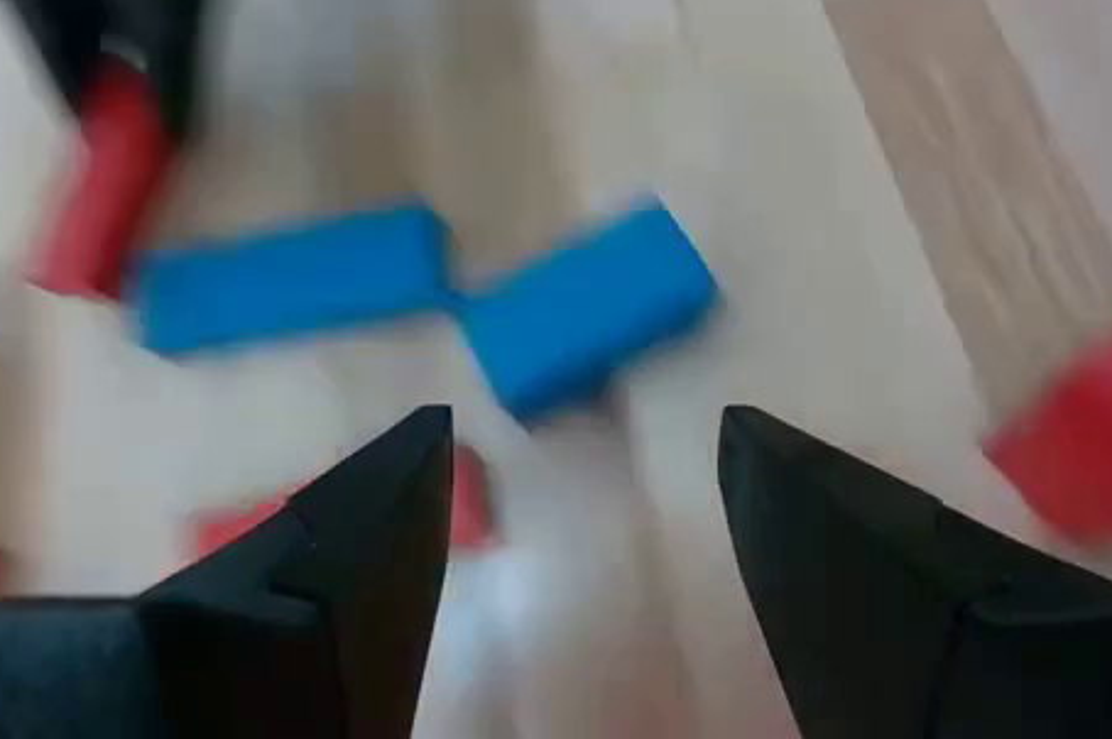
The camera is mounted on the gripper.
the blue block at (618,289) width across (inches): 1.3
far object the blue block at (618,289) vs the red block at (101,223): red block
